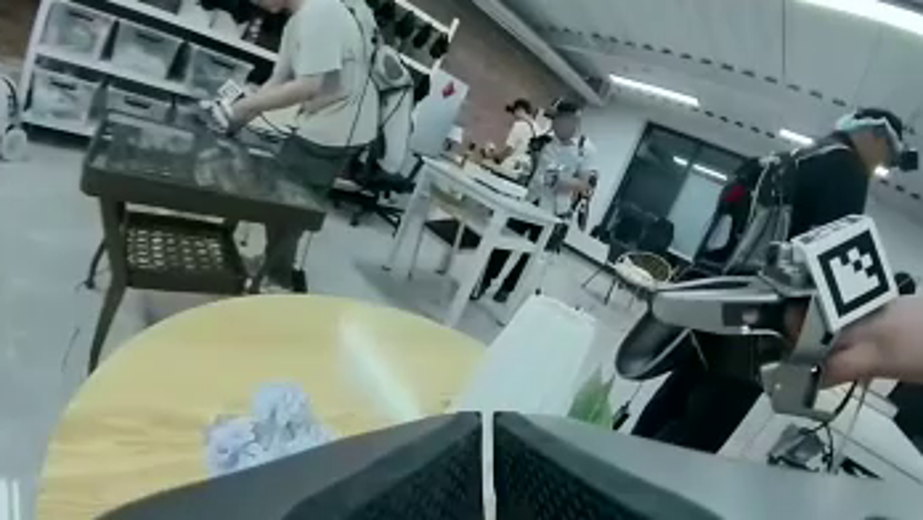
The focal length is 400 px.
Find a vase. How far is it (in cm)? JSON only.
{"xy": [537, 354], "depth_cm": 23.4}
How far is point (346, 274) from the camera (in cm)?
229.3
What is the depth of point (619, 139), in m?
4.833
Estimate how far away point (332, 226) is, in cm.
291.2
